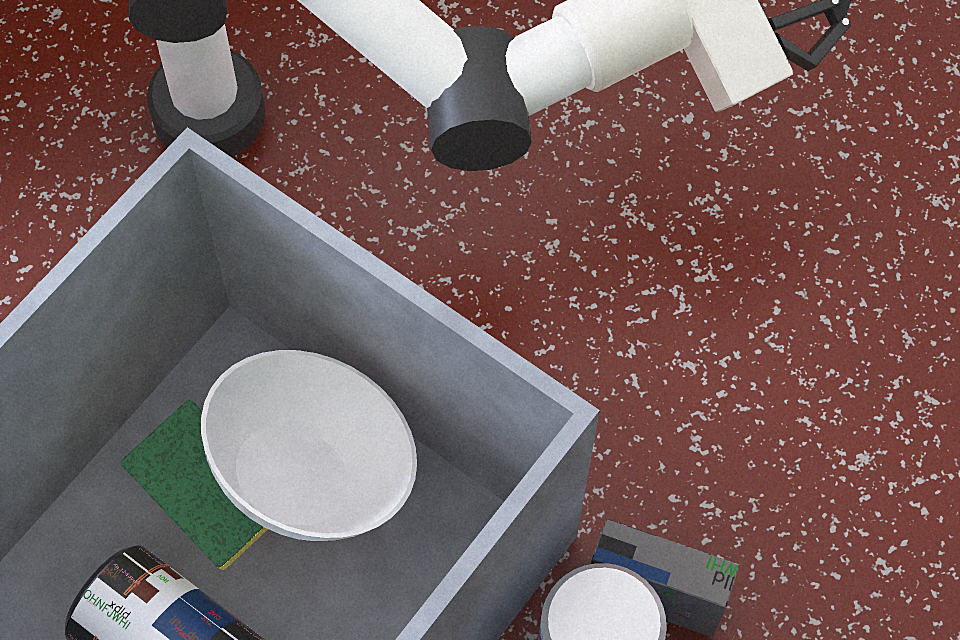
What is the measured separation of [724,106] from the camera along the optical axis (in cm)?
120.2

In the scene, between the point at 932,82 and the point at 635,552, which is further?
the point at 932,82

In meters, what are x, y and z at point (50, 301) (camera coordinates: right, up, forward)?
(-0.245, 0.011, 1.075)

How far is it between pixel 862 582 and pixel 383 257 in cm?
39.6

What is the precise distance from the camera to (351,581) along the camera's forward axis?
1.23m

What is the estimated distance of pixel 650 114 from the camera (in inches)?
54.34

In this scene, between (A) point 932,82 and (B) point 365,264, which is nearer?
(B) point 365,264

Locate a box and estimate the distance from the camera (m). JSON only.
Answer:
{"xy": [672, 574], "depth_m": 1.161}

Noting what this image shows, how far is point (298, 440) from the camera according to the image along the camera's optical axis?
117.8 cm

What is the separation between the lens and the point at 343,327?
118.4 centimetres

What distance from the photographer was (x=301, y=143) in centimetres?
136.7

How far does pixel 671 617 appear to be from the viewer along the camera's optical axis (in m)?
1.21

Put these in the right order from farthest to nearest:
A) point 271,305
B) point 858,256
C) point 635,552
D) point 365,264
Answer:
point 858,256
point 271,305
point 635,552
point 365,264

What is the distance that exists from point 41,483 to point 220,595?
5.34 inches

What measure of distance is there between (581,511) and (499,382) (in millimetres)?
155

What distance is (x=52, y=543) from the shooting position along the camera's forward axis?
1.23 meters

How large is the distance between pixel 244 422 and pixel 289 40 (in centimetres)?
36.3

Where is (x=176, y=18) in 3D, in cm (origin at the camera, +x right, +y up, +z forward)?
(-19.4, 19.2, 120.2)
